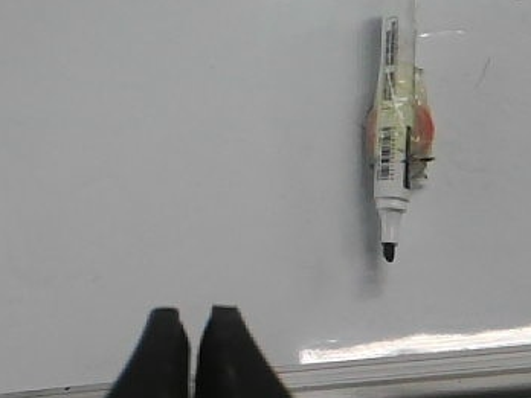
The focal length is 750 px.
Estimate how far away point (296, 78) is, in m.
0.362
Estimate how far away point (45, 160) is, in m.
0.355
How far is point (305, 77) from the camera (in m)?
0.362
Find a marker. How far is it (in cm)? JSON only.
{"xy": [397, 64], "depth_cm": 33.1}
